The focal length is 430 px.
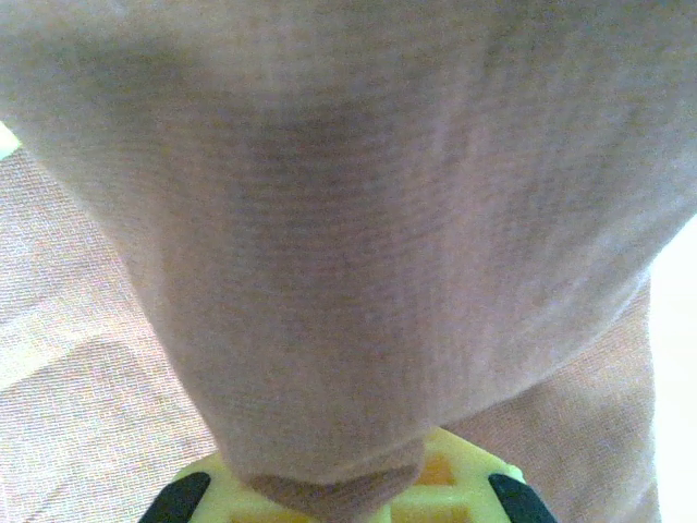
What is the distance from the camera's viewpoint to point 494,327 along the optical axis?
0.08 metres

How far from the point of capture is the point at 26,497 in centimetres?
12.7

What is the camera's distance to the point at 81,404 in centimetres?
12.4

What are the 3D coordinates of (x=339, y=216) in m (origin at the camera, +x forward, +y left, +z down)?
(0.064, 0.001, -0.007)

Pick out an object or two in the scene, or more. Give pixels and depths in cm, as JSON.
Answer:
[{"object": "cloth", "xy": [349, 240], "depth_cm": 6.6}]

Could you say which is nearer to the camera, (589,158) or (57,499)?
(589,158)

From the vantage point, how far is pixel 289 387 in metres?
0.07

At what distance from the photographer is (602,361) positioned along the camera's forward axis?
125 millimetres

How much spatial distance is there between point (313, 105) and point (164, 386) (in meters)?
0.10

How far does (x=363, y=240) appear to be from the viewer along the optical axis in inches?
2.61

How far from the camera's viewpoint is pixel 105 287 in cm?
11.4

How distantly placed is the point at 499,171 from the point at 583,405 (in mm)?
92

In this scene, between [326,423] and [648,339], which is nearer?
[326,423]

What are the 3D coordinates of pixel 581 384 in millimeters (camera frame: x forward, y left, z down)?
(128, -70, 35)

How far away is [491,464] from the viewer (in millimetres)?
74

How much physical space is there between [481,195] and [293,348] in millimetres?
41

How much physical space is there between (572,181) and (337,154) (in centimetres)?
4.7
